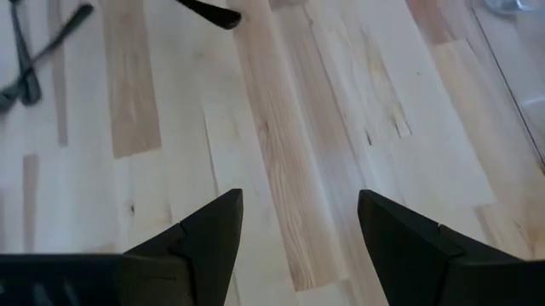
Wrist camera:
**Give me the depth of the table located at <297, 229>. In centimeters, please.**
22.6

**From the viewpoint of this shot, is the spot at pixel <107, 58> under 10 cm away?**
no

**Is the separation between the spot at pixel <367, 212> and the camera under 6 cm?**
no

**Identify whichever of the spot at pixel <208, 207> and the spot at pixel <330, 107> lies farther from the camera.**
spot at pixel <330, 107>

